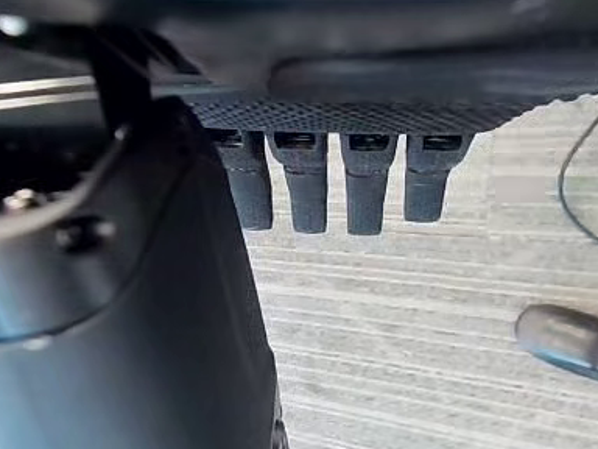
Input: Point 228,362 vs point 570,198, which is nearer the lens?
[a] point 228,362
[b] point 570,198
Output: a
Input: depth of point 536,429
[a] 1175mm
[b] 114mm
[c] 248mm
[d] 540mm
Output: d
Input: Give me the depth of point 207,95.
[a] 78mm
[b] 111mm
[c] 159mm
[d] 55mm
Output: a
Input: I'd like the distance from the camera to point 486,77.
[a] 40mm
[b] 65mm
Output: b
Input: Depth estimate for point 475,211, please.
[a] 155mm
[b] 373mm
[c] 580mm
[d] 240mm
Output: c
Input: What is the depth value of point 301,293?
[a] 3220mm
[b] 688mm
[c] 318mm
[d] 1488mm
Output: b
